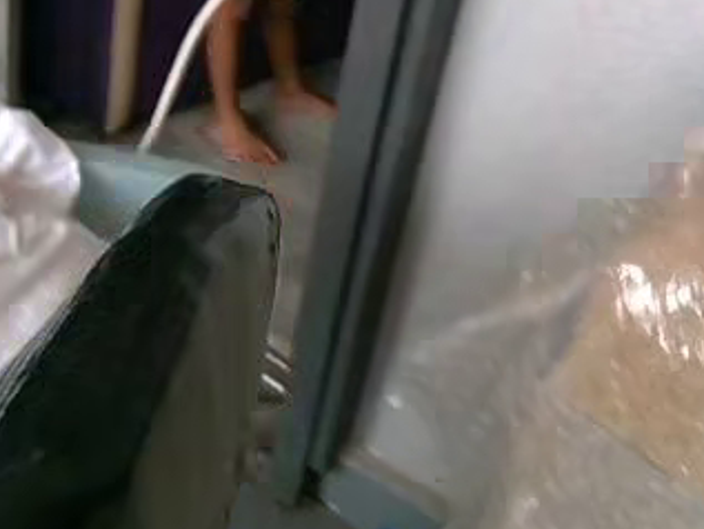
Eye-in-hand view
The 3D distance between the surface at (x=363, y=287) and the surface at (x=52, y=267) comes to 53.4 centimetres.
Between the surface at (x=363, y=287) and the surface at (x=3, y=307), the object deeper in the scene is the surface at (x=363, y=287).
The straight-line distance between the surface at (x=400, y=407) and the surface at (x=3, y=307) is 69.5 centimetres.
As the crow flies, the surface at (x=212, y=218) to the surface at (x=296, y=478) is 101.5 centimetres.
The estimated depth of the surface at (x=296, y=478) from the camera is 106.8 centimetres.
